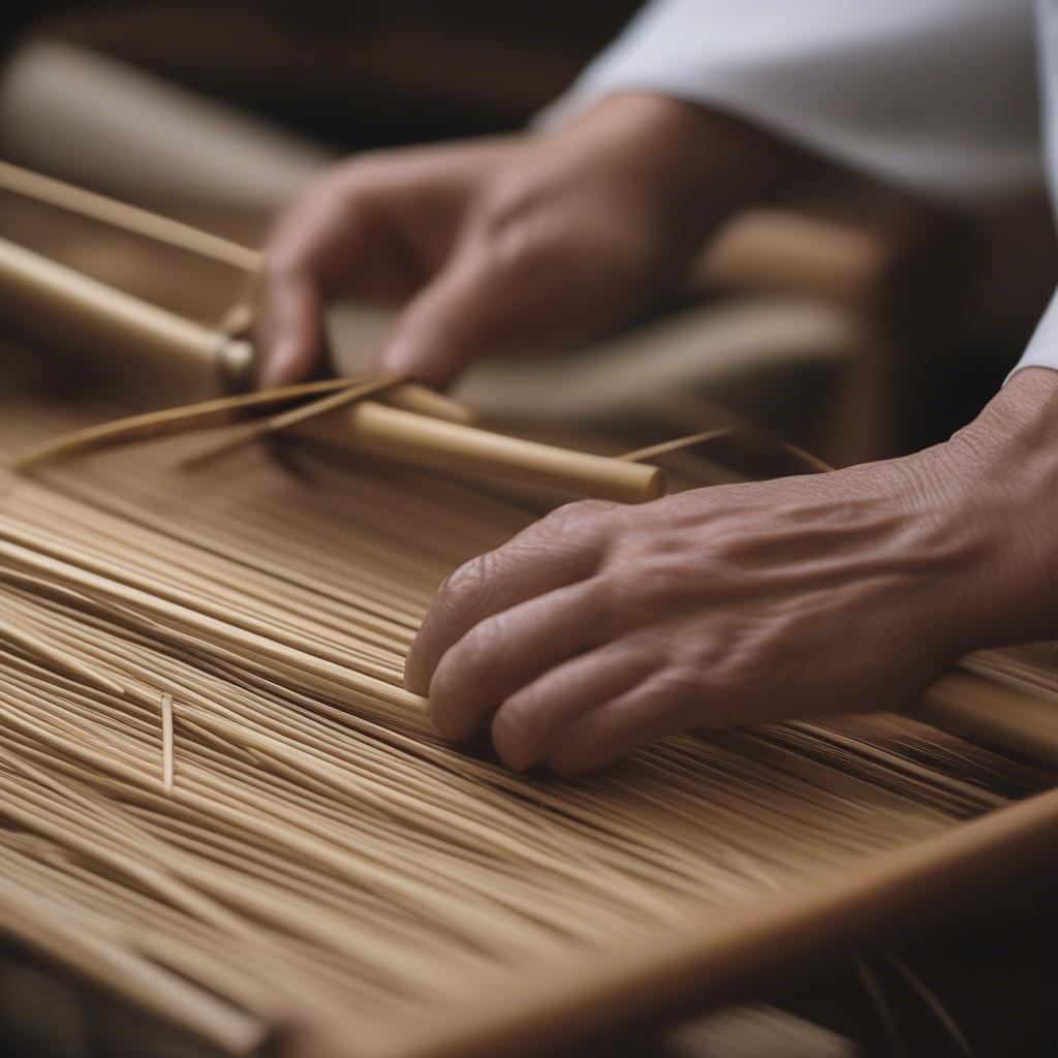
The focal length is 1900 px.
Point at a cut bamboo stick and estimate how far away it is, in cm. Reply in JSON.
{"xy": [167, 743], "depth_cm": 44.6}
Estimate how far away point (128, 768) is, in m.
0.440
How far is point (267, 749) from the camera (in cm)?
44.9
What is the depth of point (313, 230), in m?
0.664
